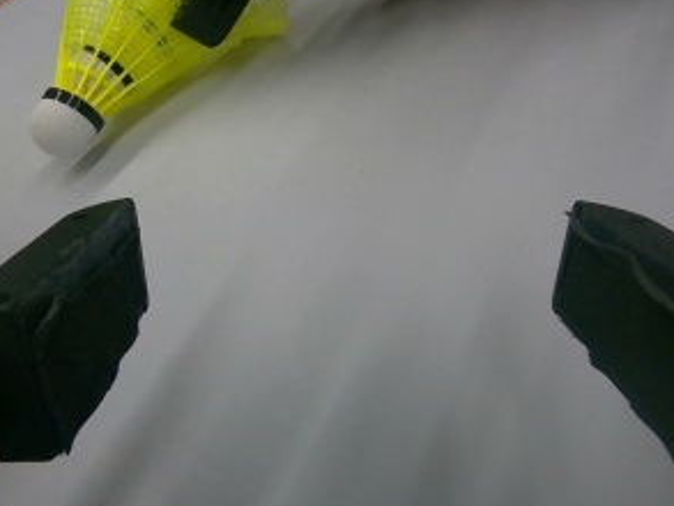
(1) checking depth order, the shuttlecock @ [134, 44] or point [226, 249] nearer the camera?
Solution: point [226, 249]
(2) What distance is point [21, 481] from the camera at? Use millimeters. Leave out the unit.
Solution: 131
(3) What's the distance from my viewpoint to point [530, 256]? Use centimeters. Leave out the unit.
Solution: 14.9
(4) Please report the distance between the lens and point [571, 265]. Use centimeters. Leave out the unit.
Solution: 9.1
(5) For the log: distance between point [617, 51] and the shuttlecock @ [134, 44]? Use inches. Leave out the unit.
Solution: 8.2
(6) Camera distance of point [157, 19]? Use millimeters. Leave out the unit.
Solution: 221
